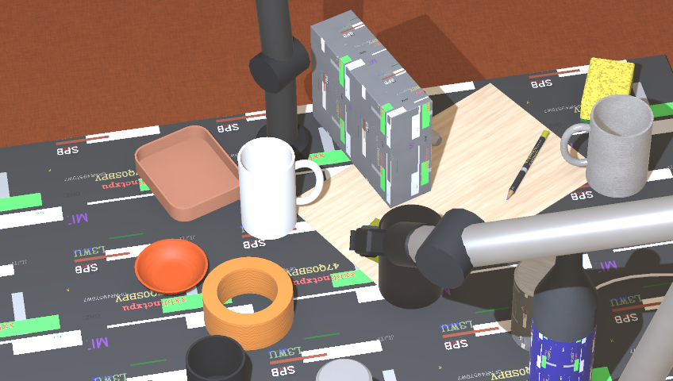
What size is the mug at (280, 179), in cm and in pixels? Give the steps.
Real span: about 12.8 cm
Edges: (278, 139), (284, 235)
Span in pixels = sqrt((284 - 278)^2 + (235 - 139)^2) = 96 px
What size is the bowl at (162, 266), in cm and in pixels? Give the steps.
Real span: about 9.2 cm
Edges: (135, 266), (207, 266)
Span in pixels = 207 - 135 = 72 px
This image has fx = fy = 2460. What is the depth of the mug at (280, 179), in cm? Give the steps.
Distance from the camera = focal length * real span / span in pixels = 2460 * 12.8 / 96 = 328.0 cm
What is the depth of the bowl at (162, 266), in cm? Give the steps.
Distance from the camera = focal length * real span / span in pixels = 2460 * 9.2 / 72 = 314.3 cm
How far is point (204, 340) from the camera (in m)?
2.958
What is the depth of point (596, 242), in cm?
253.0
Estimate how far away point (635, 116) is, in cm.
320.7
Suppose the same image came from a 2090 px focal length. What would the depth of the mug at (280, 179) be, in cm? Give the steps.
Distance from the camera = focal length * real span / span in pixels = 2090 * 12.8 / 96 = 278.7 cm
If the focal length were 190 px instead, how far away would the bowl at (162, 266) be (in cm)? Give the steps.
Distance from the camera = focal length * real span / span in pixels = 190 * 9.2 / 72 = 24.3 cm
